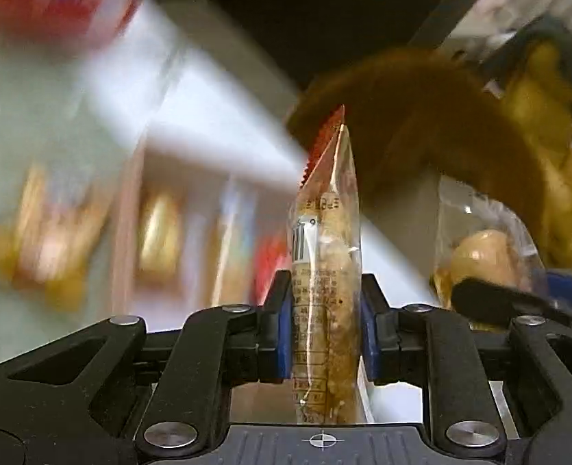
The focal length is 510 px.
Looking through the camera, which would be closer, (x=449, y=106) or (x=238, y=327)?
(x=238, y=327)

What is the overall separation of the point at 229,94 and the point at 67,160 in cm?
24.2

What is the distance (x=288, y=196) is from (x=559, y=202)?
160.0 centimetres

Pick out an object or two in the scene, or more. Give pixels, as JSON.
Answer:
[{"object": "rice cracker", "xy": [325, 277]}]

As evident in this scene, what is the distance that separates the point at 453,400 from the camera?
71 millimetres

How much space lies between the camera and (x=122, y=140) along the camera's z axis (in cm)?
47.8

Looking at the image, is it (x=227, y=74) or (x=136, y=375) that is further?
(x=227, y=74)

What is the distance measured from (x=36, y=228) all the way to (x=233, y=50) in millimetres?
2117

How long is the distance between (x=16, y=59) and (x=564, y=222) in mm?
1868

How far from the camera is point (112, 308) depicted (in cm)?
36.7

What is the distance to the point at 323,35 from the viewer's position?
2133 millimetres

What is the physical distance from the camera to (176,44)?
0.610 metres

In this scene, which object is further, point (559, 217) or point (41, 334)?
point (559, 217)

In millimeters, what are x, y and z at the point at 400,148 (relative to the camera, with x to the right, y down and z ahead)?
(191, -138, 832)

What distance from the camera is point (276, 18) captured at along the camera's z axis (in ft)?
7.367

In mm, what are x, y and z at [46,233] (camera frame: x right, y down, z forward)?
(-173, 5, 342)

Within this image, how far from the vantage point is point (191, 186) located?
44.4 centimetres

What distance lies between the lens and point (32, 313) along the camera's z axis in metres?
0.332
